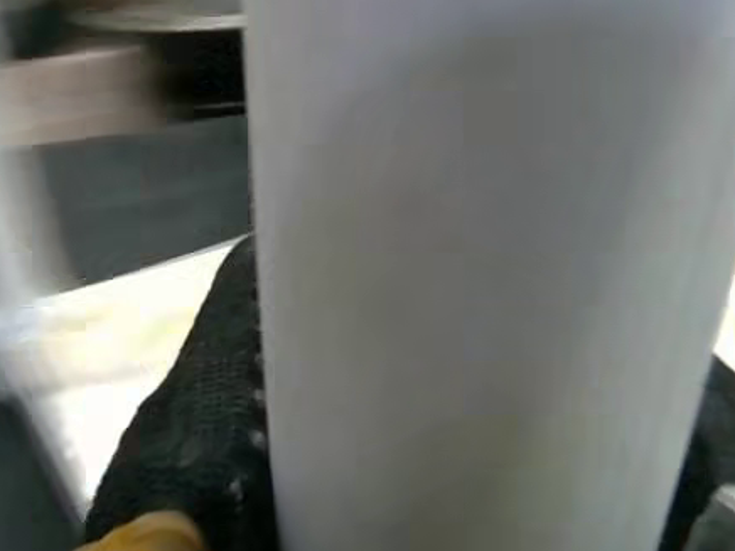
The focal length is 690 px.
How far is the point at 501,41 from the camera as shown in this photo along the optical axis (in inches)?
1.96

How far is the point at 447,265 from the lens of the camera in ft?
0.193

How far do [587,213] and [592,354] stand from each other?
0.014 meters

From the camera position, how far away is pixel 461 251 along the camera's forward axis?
0.058 m

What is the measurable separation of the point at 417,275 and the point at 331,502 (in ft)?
0.067

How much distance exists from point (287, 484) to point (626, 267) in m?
0.035

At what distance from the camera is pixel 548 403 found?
63 mm

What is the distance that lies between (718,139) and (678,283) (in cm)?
1.3

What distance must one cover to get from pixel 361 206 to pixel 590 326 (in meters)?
0.023

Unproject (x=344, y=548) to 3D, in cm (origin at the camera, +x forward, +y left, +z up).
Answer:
(5.9, 0.2, -2.3)

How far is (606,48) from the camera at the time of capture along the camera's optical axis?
5.0 centimetres

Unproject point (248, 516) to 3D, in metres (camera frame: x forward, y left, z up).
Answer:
(0.058, 0.010, -0.020)

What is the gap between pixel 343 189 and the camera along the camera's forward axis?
2.31 inches

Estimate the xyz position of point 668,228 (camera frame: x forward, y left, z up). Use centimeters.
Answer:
(5.8, -2.6, 0.4)

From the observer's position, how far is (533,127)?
0.171 feet

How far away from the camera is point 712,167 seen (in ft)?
0.186

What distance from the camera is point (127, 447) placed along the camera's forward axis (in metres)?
0.060
